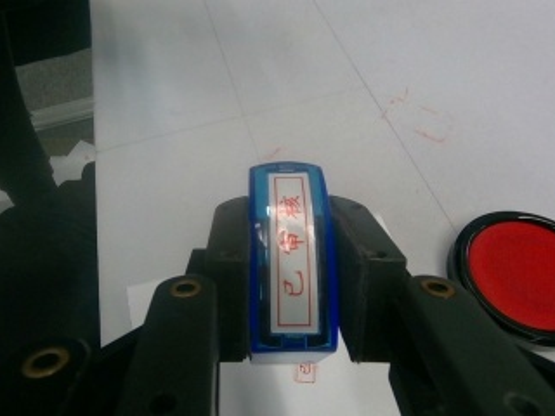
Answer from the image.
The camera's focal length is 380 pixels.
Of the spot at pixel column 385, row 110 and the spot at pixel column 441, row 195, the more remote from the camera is the spot at pixel column 385, row 110.
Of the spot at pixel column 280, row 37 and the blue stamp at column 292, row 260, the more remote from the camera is the spot at pixel column 280, row 37.
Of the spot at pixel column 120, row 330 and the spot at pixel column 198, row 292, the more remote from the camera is the spot at pixel column 120, row 330.
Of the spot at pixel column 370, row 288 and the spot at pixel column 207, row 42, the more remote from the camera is the spot at pixel column 207, row 42.
